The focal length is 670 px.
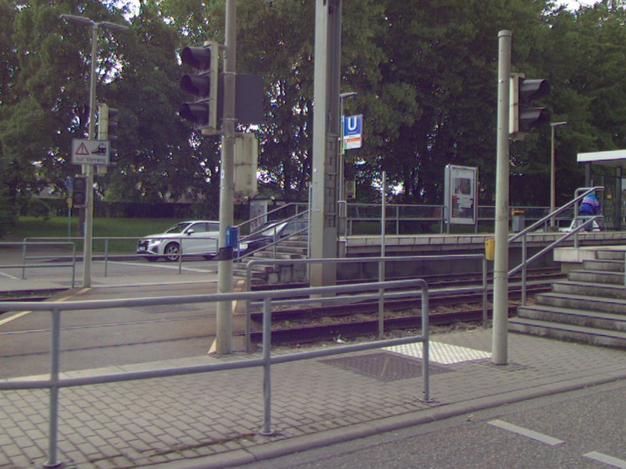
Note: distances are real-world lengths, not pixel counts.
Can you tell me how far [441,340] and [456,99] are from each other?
31647 mm

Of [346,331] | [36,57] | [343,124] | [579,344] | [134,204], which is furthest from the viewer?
[134,204]

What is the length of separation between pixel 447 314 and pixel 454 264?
10722 millimetres

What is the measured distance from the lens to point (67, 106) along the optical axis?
36.6 meters

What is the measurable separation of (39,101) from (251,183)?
88.9ft

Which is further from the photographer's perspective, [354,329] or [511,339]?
[354,329]

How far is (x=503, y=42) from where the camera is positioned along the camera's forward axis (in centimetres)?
689

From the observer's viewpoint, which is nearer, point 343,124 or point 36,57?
point 343,124

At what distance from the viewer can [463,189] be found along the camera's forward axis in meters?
23.6

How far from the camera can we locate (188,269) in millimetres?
16433

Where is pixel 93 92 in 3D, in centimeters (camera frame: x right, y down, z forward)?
(-1153, -716, 3379)

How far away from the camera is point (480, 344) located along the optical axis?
7.49 meters

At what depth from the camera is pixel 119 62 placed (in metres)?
35.2

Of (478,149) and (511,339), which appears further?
(478,149)

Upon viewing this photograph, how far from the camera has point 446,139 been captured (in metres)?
43.8

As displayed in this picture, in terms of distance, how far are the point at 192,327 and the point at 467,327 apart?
347 cm

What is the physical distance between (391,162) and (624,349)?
31.6 meters

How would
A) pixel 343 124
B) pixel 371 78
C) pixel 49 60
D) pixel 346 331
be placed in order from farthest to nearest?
pixel 371 78, pixel 49 60, pixel 343 124, pixel 346 331

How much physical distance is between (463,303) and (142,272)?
7326mm

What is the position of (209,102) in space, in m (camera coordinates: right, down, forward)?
(-1.05, -1.28, 6.66)

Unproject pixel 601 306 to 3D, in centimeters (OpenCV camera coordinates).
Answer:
(354, 85, 890)

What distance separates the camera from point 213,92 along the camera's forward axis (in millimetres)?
6793

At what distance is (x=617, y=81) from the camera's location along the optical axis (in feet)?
157
